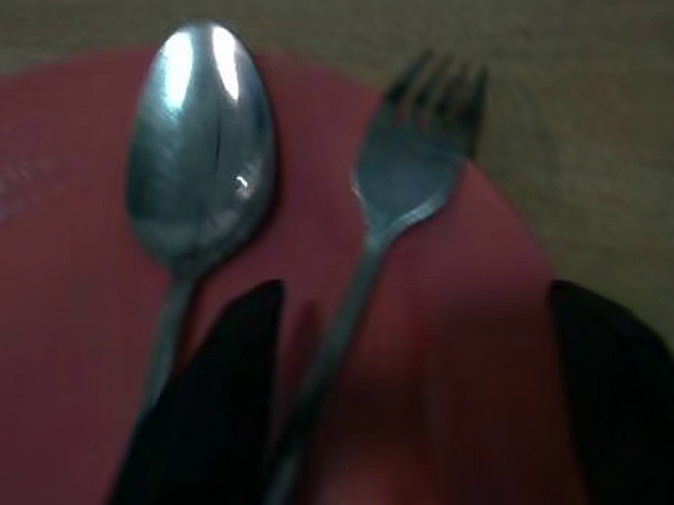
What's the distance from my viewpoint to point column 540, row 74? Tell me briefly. 14.3cm or so.
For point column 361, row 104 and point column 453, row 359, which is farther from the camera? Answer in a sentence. My answer is point column 361, row 104.
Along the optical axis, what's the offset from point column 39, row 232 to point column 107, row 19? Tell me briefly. by 3.7cm
